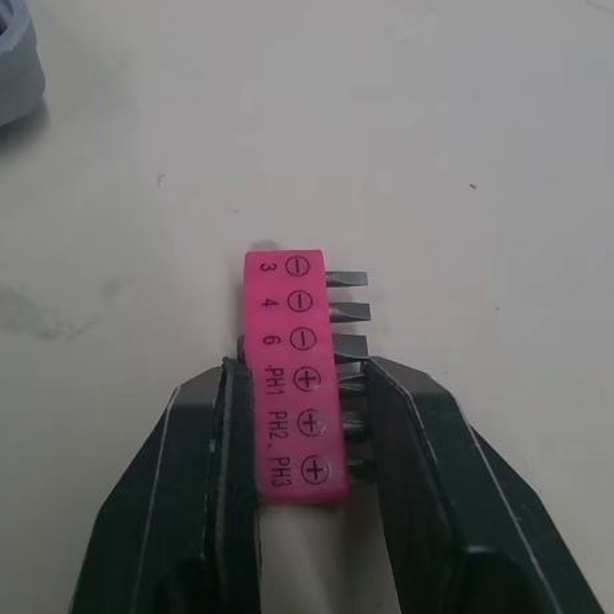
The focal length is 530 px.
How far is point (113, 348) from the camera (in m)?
0.110
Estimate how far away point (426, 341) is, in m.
0.112
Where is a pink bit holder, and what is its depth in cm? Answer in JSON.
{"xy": [293, 375], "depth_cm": 9.3}
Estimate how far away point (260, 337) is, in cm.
9.6
